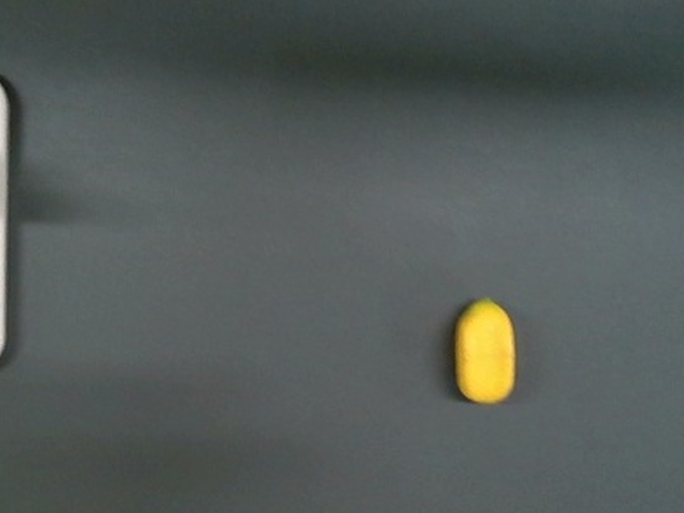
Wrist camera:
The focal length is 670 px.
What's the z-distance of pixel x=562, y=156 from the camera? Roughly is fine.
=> Roughly 60 cm.
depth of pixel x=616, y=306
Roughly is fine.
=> 60 cm or so.
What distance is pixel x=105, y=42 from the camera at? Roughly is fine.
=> Looks like 58 cm.
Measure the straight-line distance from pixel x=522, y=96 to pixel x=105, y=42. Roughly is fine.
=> Somewhere around 36 cm.
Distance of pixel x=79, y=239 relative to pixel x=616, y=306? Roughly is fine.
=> Approximately 48 cm.
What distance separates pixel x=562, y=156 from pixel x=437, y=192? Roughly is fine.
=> 11 cm
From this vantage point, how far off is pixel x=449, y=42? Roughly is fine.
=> 59 cm.
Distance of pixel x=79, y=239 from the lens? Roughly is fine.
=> The depth is 59 cm.
